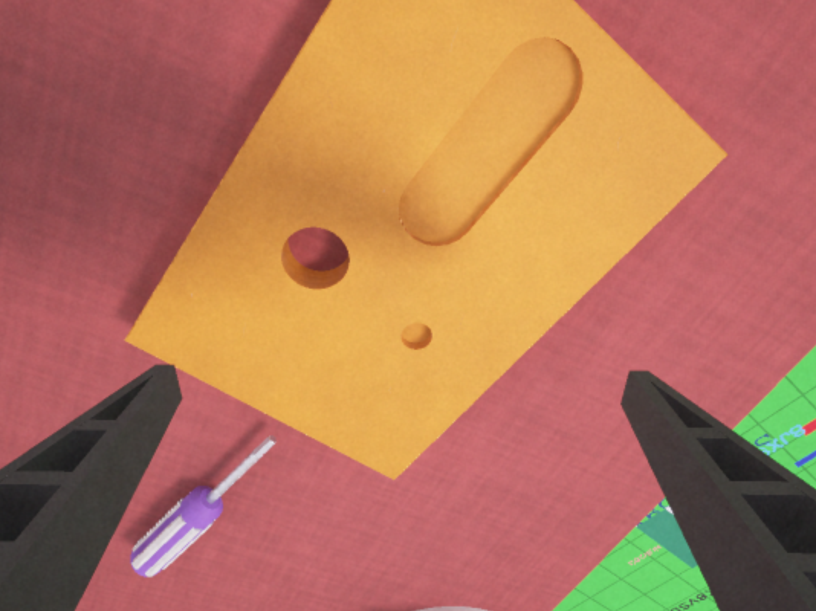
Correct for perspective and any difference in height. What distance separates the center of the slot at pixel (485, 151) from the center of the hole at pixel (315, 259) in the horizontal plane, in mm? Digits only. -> 60
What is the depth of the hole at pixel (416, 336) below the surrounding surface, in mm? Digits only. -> 4
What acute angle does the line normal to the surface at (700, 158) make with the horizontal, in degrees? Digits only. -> 90
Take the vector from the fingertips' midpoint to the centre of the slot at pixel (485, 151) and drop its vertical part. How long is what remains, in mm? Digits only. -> 45
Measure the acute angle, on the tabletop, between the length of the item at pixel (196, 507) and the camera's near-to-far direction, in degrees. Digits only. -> 48
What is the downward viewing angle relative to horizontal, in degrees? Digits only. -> 61
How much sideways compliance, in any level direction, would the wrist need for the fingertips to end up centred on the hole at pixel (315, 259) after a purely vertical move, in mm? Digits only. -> 25
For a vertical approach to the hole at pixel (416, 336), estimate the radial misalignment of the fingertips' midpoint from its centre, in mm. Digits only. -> 25
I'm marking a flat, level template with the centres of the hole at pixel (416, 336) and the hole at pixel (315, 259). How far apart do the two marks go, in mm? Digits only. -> 43
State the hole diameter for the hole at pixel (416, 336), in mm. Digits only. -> 11
